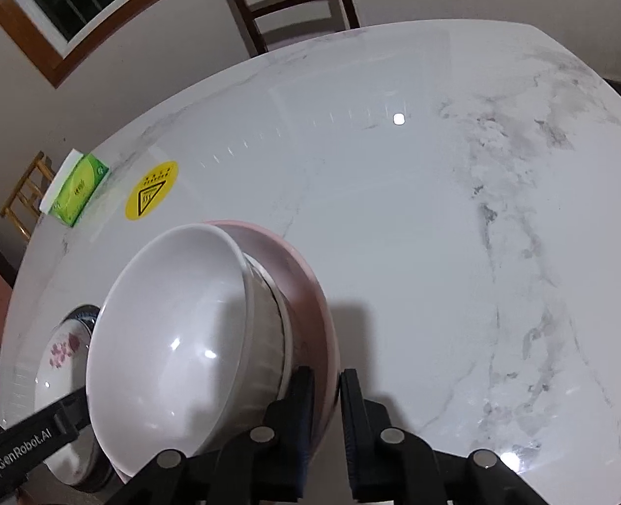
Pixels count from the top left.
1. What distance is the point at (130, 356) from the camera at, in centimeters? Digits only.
15.0
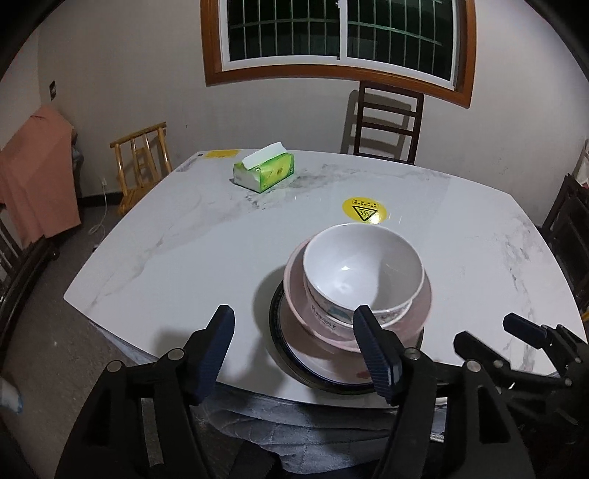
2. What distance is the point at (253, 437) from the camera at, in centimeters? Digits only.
25.0
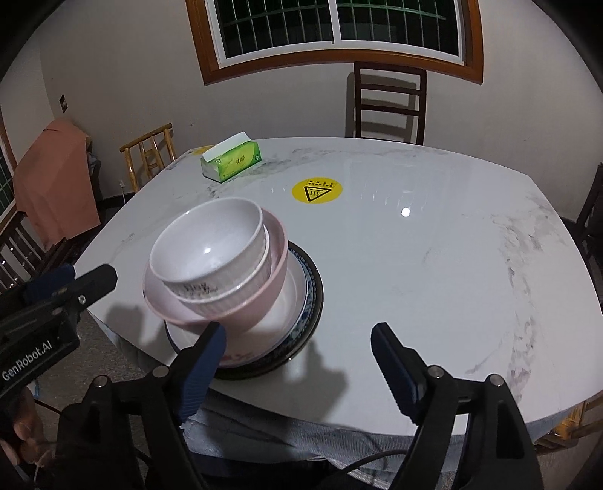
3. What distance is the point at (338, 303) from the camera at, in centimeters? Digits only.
26.8
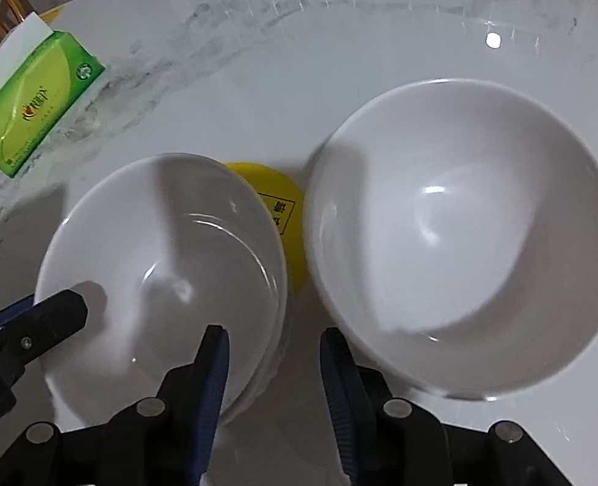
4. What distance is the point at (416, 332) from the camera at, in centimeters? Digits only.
15.8
